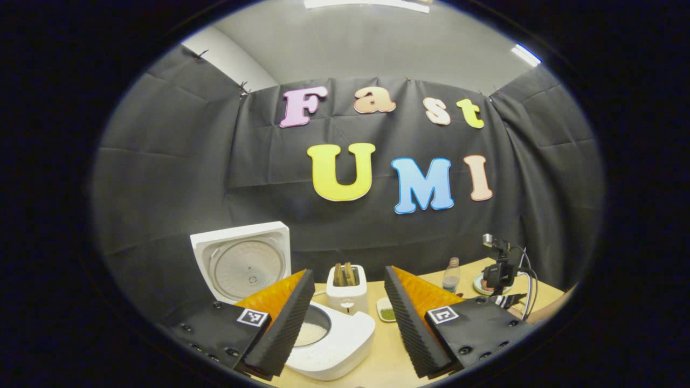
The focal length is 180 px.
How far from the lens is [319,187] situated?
0.870 metres

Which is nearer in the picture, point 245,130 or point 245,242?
point 245,242

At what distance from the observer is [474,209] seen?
78.7 centimetres

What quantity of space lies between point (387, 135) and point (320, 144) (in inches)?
14.62

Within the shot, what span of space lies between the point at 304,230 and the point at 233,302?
0.579 meters

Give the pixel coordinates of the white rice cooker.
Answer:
[345,345]

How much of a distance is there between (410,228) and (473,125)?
2.822 ft

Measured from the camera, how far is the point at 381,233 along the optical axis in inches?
33.51

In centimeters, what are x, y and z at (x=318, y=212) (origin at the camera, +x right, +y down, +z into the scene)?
(-13.9, 8.7, 86.2)

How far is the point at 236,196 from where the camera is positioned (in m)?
0.862

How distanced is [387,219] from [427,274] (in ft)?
1.494

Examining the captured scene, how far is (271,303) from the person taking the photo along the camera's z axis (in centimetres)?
8.3

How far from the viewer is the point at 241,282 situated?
330mm

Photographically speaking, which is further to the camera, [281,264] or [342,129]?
[342,129]

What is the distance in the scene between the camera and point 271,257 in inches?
16.22

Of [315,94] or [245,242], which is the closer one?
[245,242]

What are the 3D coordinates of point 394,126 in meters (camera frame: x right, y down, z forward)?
(0.273, -0.451, 0.866)

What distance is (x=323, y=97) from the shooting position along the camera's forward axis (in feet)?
2.945
